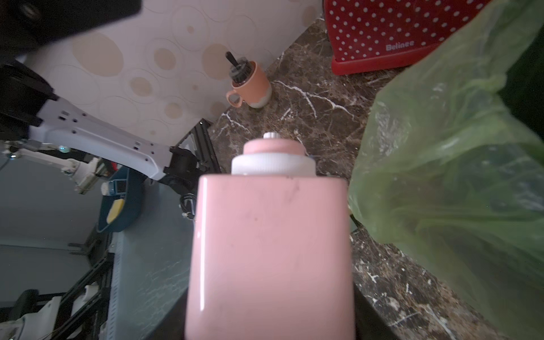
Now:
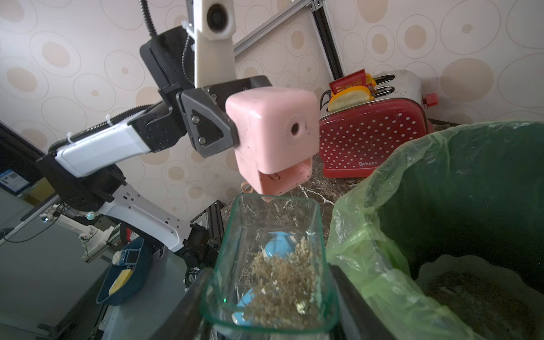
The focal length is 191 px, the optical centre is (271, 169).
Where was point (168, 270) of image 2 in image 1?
[162, 196]
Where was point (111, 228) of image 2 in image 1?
[95, 159]
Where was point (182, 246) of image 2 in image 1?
[163, 174]
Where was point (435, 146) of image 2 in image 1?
out of view
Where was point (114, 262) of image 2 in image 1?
[104, 193]
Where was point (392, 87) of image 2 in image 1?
out of view
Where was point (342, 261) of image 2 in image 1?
[396, 183]
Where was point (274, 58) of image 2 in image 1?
out of view
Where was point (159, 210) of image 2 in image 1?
[121, 134]
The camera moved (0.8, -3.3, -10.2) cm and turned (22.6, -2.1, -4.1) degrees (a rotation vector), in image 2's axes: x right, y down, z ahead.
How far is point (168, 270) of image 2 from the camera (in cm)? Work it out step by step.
Same point in image 1: (162, 196)
Lens distortion: small, but non-square pixels can throw off triangulation
Depth by eye: about 69.5 cm
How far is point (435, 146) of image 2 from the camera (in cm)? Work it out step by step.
Same point in image 1: out of view, so can't triangulate
Depth by eye: about 21.5 cm
